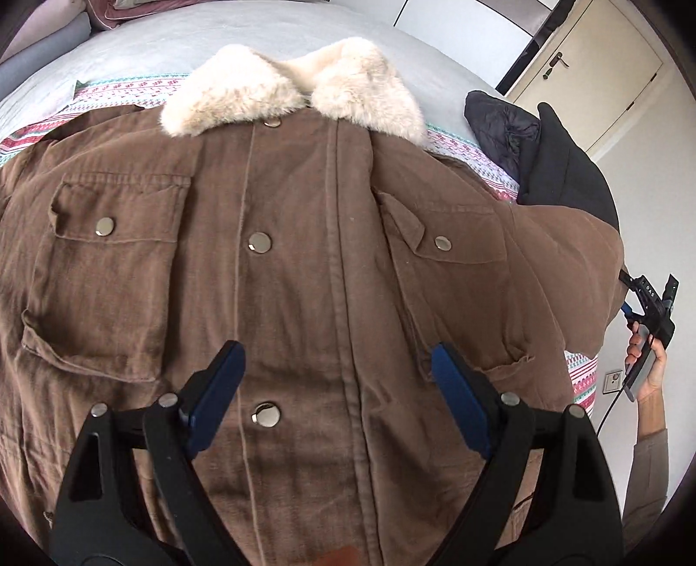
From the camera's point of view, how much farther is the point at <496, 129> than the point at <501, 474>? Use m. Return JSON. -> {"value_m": 0.32}
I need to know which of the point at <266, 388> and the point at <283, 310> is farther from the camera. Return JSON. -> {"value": "point at <283, 310>"}
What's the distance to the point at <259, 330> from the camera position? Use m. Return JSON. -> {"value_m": 0.15}
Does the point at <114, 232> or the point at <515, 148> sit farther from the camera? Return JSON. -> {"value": "point at <515, 148>"}
